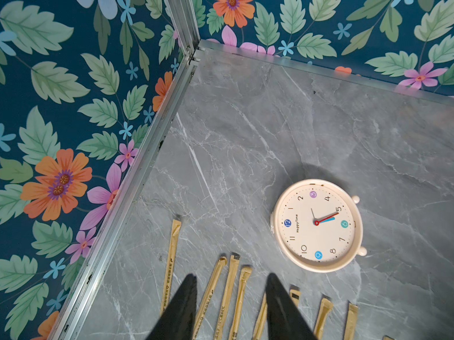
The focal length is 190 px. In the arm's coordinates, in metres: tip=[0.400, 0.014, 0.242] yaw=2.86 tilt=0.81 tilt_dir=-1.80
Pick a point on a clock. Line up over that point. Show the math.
Clock: pixel (316, 220)
Going straight down, the gripper lands at: (241, 257)
Offset right in the picture ≈ 0.114 m
Offset up in the picture ≈ 0.050 m
Picture right, in the arm's axes = (cos(yaw), sin(yaw)) = (cos(2.86), sin(2.86)) = (-0.961, 0.278)
Picture up, in the arm's axes = (-sin(yaw), cos(yaw)) = (-0.278, -0.961)
Move = offset right · picture right + offset up · picture up = 0.114 · (-0.961, 0.278) + 0.050 · (-0.278, -0.961) = (-0.123, -0.016) m
Goal = tip + move = (0.400, 0.014) + (-0.123, -0.016) = (0.277, -0.002) m
Length of the move = √((-0.123)² + (-0.016)²) = 0.124 m
Already lined up (within 0.02 m)? 0.124 ≥ 0.02, so no
